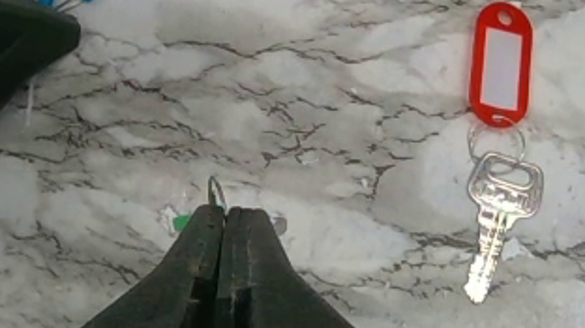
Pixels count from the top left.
Input: If every pixel's x were replaced by width minus x, which side would the red tag near (503, 51) land on, left or right?
Output: left
Input: Which side of the image has the silver key near (507, 201) in it, left or right?
Output: right
